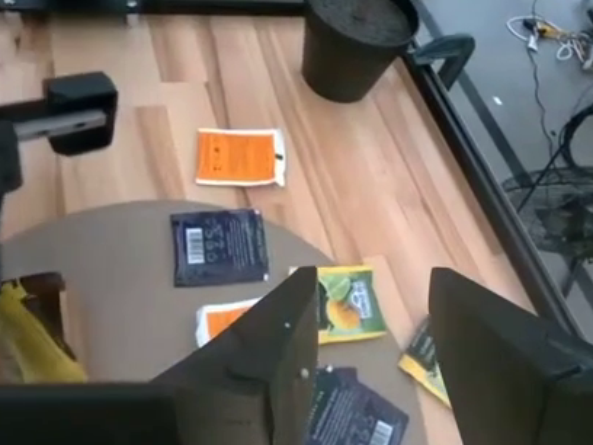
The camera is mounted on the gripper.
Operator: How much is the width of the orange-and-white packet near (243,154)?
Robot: 3.2 in, roughly.
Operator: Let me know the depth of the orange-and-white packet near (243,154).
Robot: Roughly 17.4 in.
